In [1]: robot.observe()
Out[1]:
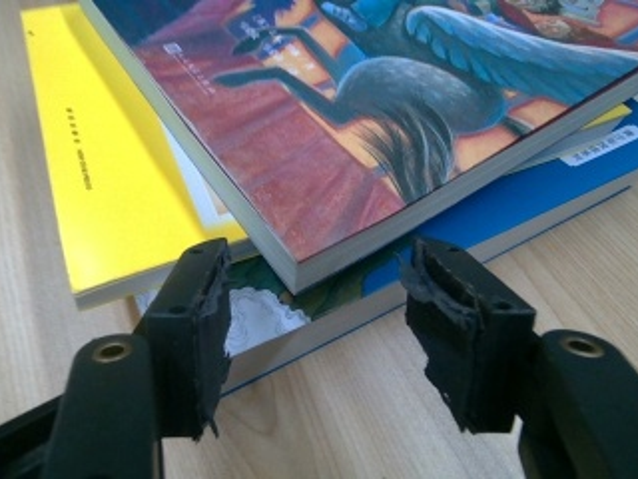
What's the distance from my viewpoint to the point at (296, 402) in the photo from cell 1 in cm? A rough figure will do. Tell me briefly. 16 centimeters from the camera.
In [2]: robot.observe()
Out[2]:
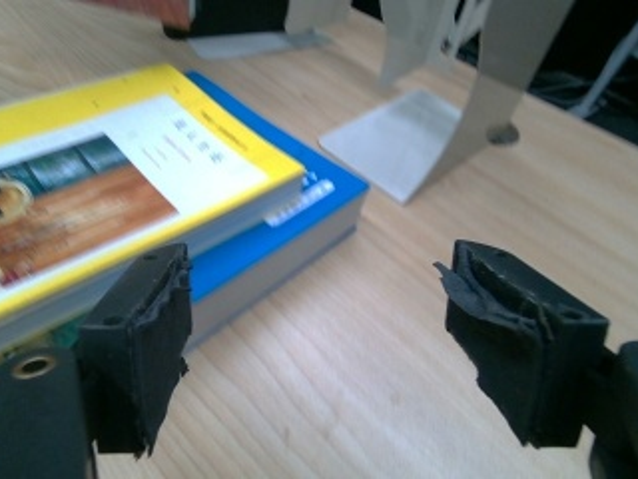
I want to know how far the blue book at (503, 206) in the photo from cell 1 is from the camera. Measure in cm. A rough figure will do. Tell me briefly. Close to 17 centimeters.
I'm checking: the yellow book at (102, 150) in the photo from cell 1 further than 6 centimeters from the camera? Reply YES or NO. YES
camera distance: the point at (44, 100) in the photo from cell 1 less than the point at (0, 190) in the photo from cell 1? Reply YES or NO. YES
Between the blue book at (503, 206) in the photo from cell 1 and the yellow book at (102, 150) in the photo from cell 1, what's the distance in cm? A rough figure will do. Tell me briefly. Close to 15 centimeters.
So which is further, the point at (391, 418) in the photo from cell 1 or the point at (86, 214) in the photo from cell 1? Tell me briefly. That's the point at (391, 418) in the photo from cell 1.
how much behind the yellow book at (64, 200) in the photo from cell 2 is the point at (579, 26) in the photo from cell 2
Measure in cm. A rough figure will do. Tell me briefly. About 154 centimeters.
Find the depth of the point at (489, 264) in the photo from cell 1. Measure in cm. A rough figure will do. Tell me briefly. The camera is 20 centimeters from the point at (489, 264) in the photo from cell 1.
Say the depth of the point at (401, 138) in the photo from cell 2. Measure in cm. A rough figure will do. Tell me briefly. Close to 34 centimeters.
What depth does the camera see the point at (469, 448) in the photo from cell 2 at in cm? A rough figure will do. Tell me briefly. Approximately 19 centimeters.
